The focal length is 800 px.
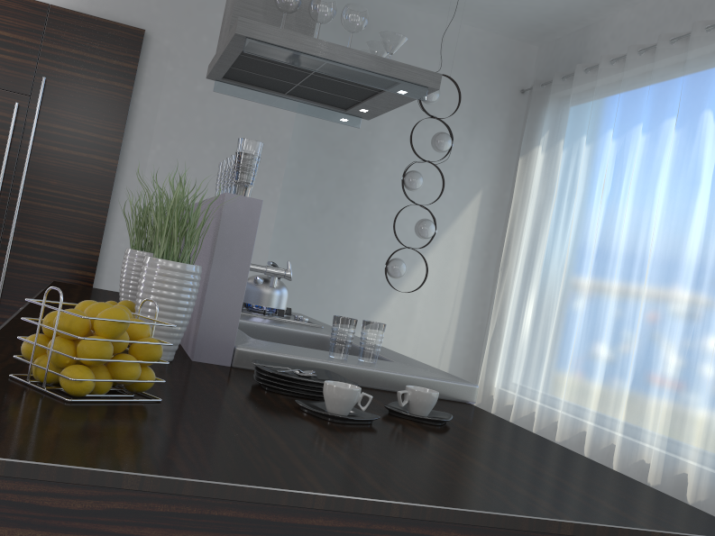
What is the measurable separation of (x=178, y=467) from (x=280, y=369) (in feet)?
2.88

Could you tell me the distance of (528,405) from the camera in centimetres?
604

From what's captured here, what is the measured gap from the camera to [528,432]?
1.96 metres

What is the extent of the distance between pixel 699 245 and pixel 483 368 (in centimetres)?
252

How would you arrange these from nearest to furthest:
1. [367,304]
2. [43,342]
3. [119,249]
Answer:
[43,342] < [119,249] < [367,304]

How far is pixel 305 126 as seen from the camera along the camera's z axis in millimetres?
6487

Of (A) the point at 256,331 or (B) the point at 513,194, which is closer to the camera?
(A) the point at 256,331

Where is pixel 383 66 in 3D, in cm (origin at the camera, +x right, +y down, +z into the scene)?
(11, -86, 340)

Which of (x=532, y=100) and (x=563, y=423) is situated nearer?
(x=563, y=423)

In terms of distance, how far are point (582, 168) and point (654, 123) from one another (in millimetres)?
772

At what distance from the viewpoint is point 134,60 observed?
17.0 ft

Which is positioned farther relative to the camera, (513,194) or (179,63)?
(513,194)

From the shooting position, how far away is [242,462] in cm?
112

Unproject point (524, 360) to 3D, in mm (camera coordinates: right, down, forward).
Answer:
(1269, 707, 6115)

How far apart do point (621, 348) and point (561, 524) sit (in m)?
4.22

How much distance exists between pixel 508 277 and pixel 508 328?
48cm

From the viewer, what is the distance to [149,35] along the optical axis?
5.26 metres

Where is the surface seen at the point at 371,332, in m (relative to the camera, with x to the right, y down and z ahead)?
(0.04, 0.19, 2.33)

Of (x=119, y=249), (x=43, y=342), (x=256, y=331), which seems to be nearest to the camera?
(x=43, y=342)

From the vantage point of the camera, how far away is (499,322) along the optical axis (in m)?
6.68

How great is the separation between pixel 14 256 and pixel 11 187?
43cm

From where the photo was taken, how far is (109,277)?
5.25 meters

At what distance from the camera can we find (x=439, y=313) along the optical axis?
6.91 m
